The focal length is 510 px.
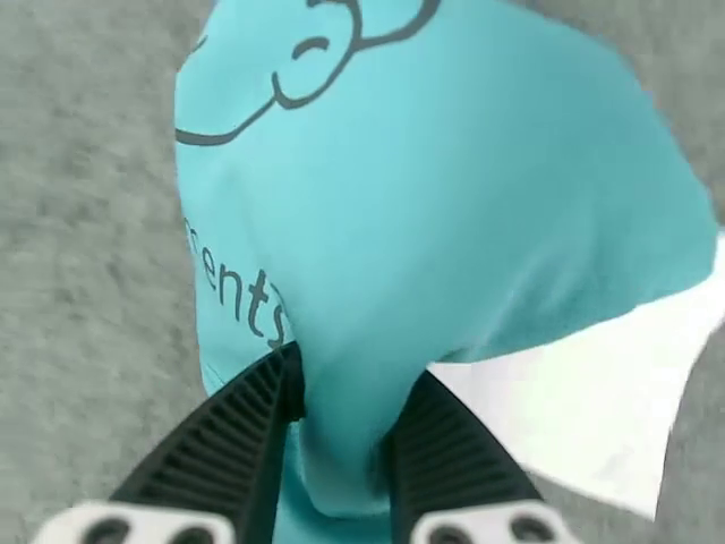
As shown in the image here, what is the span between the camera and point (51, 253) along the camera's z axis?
26.3cm

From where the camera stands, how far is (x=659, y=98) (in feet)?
1.011

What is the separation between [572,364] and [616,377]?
3.0 cm

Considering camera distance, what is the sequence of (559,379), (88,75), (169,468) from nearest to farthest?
(169,468), (88,75), (559,379)

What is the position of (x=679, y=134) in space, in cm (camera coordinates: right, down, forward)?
(18.5, -8.4, 31.1)

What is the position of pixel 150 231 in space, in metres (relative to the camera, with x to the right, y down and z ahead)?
(-0.118, -0.021, 0.270)

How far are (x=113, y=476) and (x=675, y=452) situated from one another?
33.3cm

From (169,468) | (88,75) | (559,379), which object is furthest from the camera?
(559,379)

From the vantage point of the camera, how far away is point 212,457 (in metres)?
0.089

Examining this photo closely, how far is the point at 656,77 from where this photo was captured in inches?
12.06

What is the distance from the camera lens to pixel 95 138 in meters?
0.264

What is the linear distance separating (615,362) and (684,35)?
0.201 m

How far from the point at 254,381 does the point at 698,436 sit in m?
0.325

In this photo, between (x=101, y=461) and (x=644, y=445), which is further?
(x=644, y=445)

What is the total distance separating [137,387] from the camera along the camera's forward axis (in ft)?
0.897

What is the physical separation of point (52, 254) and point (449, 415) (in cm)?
24.5

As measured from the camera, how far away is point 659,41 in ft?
1.003

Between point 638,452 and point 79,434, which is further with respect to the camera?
point 638,452

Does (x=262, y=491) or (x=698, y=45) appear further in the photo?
(x=698, y=45)

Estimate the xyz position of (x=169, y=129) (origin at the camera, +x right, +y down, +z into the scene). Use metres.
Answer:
(-0.107, -0.075, 0.269)

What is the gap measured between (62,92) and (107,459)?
7.59 inches

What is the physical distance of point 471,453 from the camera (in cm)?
9.2

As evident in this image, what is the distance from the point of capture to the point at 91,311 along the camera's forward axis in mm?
268
